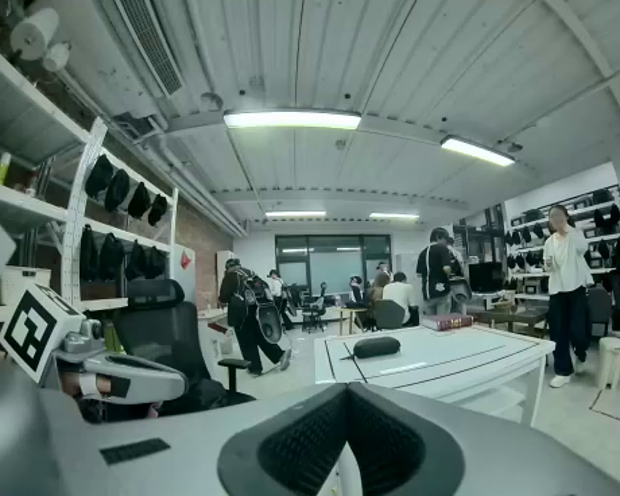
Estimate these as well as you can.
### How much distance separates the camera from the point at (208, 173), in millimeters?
3237

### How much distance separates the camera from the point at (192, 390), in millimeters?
904

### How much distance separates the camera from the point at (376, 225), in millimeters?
4571

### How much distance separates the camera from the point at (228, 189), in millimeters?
3830

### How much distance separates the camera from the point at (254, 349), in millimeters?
2281

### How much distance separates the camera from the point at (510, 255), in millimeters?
2478

